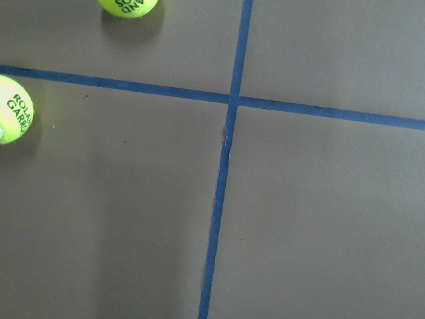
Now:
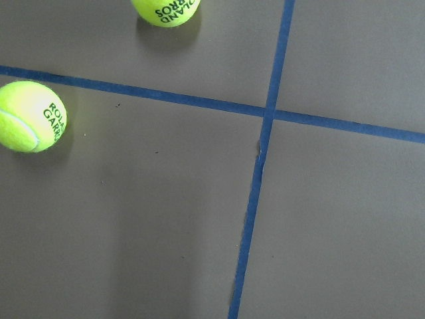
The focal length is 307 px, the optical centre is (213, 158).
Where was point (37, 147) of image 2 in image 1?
[3, 139]
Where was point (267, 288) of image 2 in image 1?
[238, 271]
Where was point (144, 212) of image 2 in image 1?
[114, 201]
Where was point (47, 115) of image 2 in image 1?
[11, 106]
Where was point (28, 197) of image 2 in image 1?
out of view
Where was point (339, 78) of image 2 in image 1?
[299, 64]
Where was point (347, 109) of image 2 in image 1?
[308, 93]
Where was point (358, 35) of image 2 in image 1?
[316, 22]
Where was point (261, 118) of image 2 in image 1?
[226, 105]
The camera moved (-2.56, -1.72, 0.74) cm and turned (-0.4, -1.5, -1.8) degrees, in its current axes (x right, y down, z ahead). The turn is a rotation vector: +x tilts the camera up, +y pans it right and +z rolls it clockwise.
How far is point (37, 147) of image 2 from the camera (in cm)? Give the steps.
In image 1: (3, 139)
Lens distortion: small
Without the rotation = (3, 139) rotated by (0.4, 1.5, 1.8) degrees = (15, 131)
Parallax in x = 15 − 37 = -22 px
Pixels from centre = 15 − 213 = -198 px
Depth = (focal length × move right − pixels from centre × move ahead) / parallax = (307 × (-2.56) − (-198) × 0.74) / (-22) = (-785.92 − (-146.52)) / (-22) = -639.4 / (-22) = 29.1 cm
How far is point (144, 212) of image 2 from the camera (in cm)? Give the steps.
In image 1: (114, 201)
Lens distortion: small
Without the rotation = (114, 201) rotated by (0.4, 1.5, 1.8) degrees = (122, 196)
Parallax in x = 122 − 144 = -22 px
Pixels from centre = 122 − 213 = -91 px
Depth = (focal length × move right − pixels from centre × move ahead) / parallax = (307 × (-2.56) − (-91) × 0.74) / (-22) = (-785.92 − (-67.34)) / (-22) = -718.58 / (-22) = 32.7 cm
